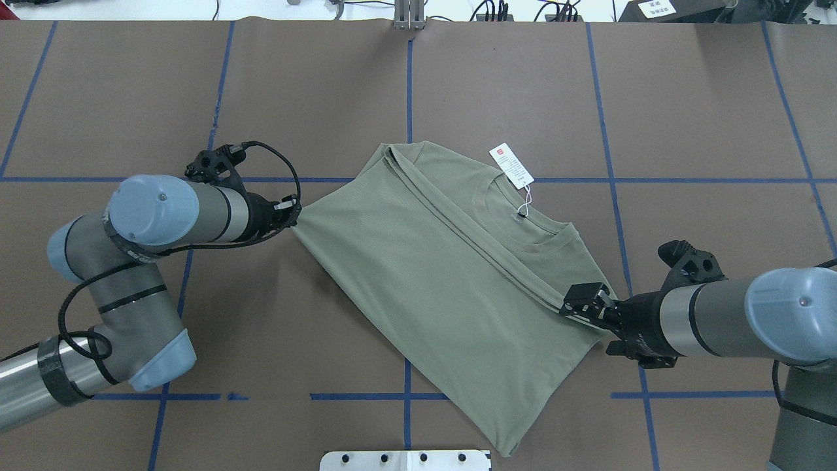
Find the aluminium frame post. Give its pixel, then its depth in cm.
(409, 14), 99.1 cm
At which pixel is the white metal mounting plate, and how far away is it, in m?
(443, 460), 0.708 m
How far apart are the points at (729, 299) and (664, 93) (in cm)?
70.8
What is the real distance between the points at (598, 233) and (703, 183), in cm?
24.7
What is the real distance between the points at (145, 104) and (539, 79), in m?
0.832
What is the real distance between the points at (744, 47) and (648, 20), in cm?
21.4
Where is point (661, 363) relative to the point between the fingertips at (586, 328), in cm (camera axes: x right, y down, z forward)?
6.6, 2.7, -8.2
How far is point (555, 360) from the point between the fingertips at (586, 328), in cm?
11.7
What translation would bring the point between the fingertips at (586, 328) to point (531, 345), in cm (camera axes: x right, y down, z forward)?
-5.5, 4.9, 10.4
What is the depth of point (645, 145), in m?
0.932
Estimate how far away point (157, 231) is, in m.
0.478
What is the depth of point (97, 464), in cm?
71.2
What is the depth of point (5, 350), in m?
0.767
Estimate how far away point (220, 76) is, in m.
0.981
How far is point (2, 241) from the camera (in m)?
0.839
